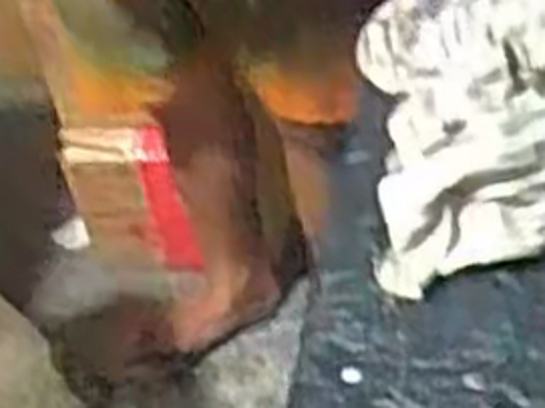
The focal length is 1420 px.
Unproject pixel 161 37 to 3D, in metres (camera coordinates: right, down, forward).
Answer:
(-0.120, -0.182, 1.564)

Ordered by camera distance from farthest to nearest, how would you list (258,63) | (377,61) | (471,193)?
1. (258,63)
2. (377,61)
3. (471,193)

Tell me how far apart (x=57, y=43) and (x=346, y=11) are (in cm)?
59.0

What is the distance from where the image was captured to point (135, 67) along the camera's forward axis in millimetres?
1771

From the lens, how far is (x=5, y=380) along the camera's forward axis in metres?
1.63

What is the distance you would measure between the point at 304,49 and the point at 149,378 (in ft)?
2.23

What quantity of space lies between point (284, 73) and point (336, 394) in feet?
2.21

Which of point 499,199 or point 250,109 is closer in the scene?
point 499,199

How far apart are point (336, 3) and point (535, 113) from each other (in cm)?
57.3

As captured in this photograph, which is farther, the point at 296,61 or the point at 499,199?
the point at 296,61

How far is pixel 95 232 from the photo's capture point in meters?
2.18

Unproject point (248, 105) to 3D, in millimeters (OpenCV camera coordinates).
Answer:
(-26, -106, 1544)

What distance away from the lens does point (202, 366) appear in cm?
193.4

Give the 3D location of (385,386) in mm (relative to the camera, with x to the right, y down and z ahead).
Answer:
(68, 111, 857)

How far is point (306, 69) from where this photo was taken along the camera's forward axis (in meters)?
1.47

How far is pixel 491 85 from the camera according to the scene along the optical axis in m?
0.93

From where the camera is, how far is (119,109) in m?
1.90

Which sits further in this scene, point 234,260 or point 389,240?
point 234,260

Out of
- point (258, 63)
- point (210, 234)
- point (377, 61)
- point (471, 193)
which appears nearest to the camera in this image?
point (471, 193)

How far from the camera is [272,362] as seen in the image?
1.85 m

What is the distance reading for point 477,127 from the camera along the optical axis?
913 mm

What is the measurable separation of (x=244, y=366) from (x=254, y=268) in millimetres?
134

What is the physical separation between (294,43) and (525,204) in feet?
2.07
